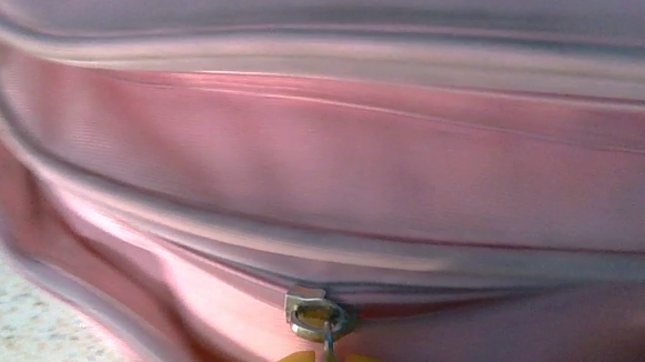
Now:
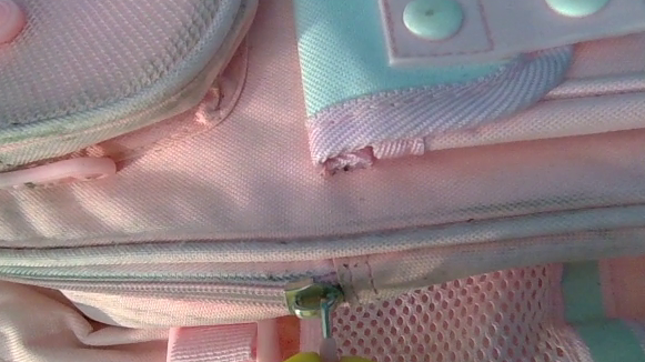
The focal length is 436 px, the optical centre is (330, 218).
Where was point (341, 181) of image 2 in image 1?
moved
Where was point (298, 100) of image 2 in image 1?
moved
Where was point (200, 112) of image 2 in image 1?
moved
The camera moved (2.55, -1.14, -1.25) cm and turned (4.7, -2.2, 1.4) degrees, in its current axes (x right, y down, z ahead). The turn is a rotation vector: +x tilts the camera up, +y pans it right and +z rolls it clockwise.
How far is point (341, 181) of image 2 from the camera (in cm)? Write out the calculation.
In image 1: it moved, so can't triangulate
Depth by eye ~ 10.7 cm
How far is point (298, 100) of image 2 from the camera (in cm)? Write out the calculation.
In image 1: it moved, so can't triangulate
Depth by eye ~ 11.2 cm
